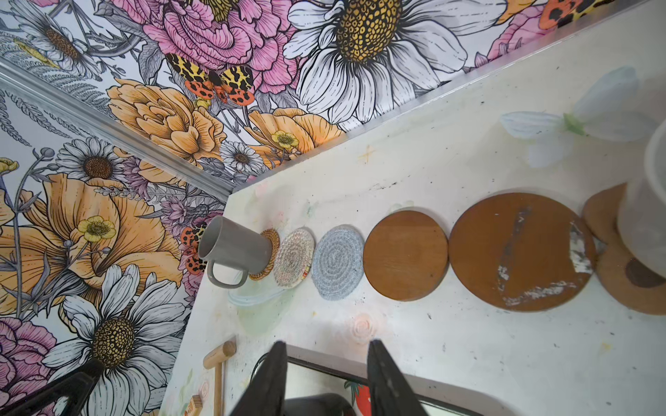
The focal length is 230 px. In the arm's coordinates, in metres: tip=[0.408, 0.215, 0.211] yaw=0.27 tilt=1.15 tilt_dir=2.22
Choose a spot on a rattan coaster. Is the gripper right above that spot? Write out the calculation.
Rattan coaster: pixel (290, 270)
Going straight down, the gripper lands at: (455, 361)
Gap right in the picture: about -0.240 m
Gap up in the picture: about 0.139 m
Picture right, in the arm's axes = (cos(yaw), sin(yaw)) = (cos(0.27), sin(0.27)) = (0.964, 0.267)
Picture up, in the arm's axes = (-sin(yaw), cos(yaw)) = (-0.267, 0.964)
Move = gap right * picture right + gap up * picture up = -0.240 * (0.964, 0.267) + 0.139 * (-0.267, 0.964) = (-0.268, 0.070) m
Target = tip + move = (0.408, 0.215) + (-0.268, 0.070) = (0.140, 0.285) m
Distance to move = sqrt((-0.268)^2 + 0.070^2) = 0.277 m
Lined up (within 0.02 m)? 0.277 >= 0.02, so no
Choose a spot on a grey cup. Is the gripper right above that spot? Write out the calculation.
Grey cup: pixel (232, 246)
Going straight down, the gripper lands at: (455, 361)
Gap right in the picture: about -0.301 m
Gap up in the picture: about 0.173 m
Picture right, in the arm's axes = (cos(yaw), sin(yaw)) = (cos(0.27), sin(0.27)) = (0.964, 0.267)
Picture up, in the arm's axes = (-sin(yaw), cos(yaw)) = (-0.267, 0.964)
Move = gap right * picture right + gap up * picture up = -0.301 * (0.964, 0.267) + 0.173 * (-0.267, 0.964) = (-0.336, 0.086) m
Target = tip + move = (0.408, 0.215) + (-0.336, 0.086) = (0.072, 0.301) m
Distance to move = sqrt((-0.336)^2 + 0.086^2) = 0.347 m
Lined up (within 0.02 m)? 0.347 >= 0.02, so no
